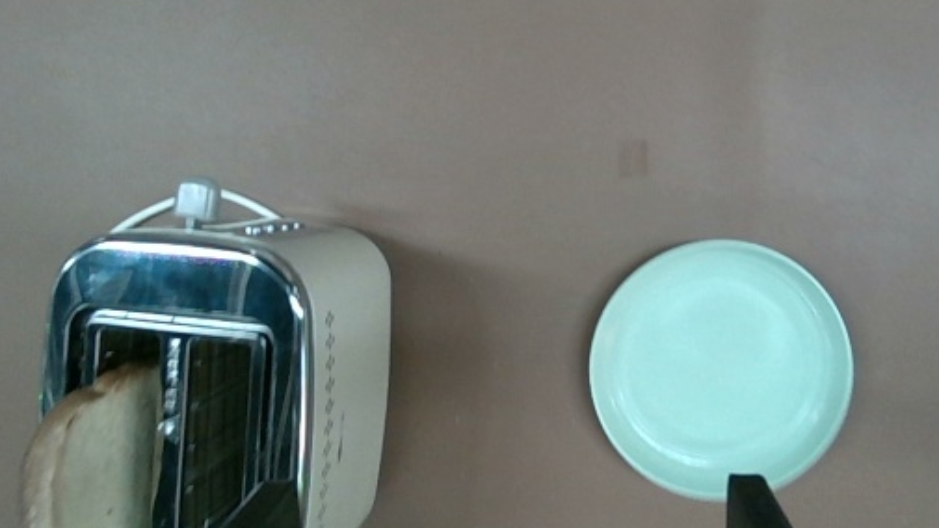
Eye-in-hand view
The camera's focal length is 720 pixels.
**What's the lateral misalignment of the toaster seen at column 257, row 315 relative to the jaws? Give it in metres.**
left 0.158 m

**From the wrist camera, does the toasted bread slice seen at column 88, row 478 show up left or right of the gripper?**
left

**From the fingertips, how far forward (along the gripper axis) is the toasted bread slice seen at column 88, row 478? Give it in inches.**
8.1 in

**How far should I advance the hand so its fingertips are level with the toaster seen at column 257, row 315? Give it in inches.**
9.0 in

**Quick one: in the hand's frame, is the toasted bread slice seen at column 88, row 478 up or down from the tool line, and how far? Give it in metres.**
down 0.093 m

